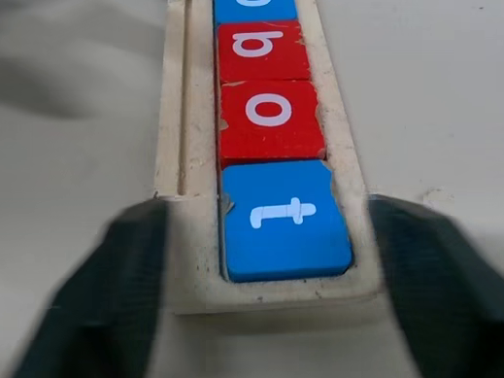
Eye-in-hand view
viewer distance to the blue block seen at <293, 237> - 92 millimetres
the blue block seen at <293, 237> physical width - 29 millimetres
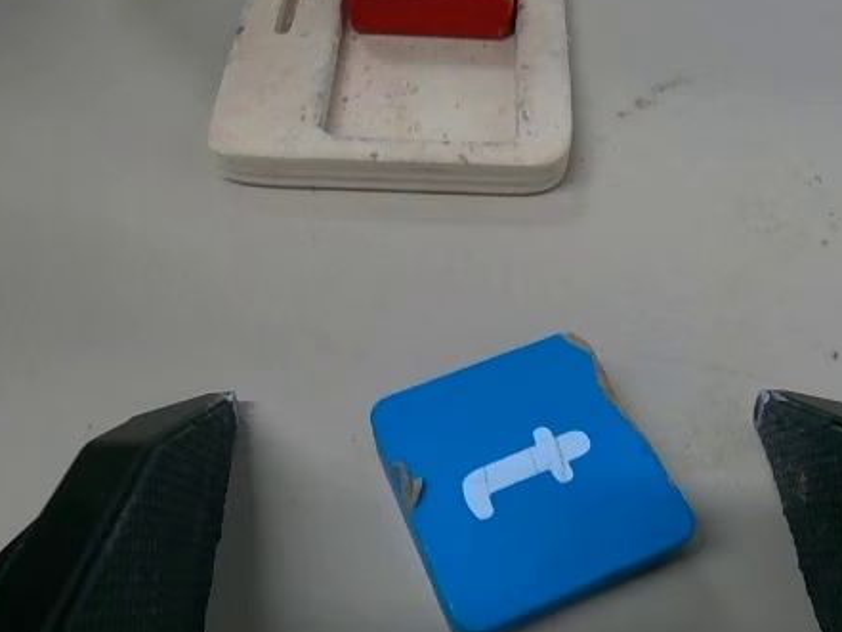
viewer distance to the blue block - 90 millimetres
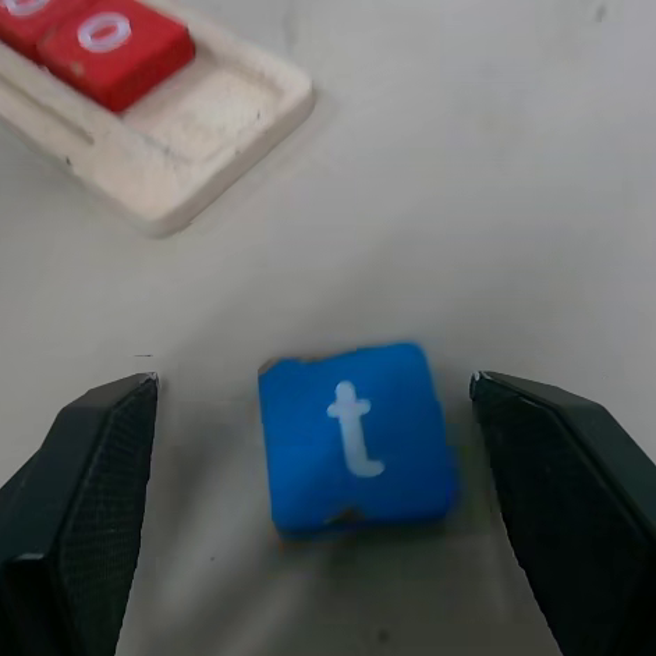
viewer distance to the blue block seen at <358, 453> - 93 millimetres
